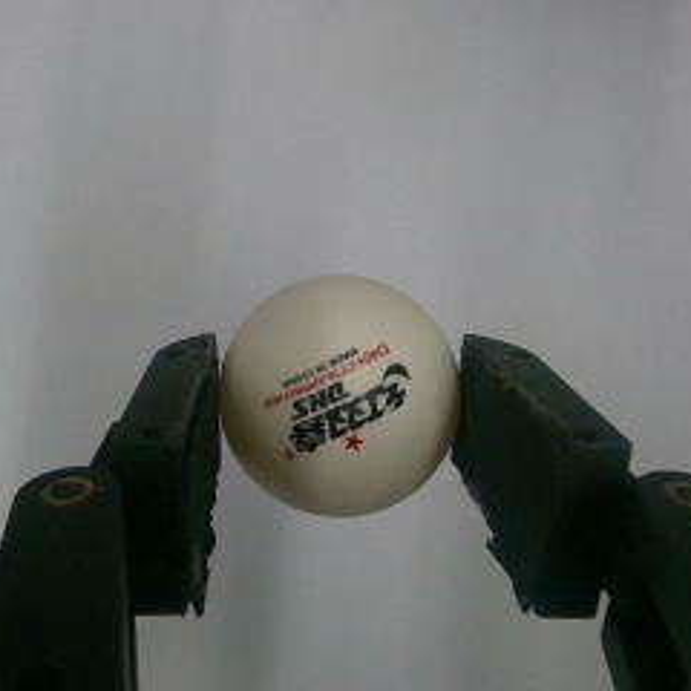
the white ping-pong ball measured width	3.3 cm
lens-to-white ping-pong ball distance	7.8 cm
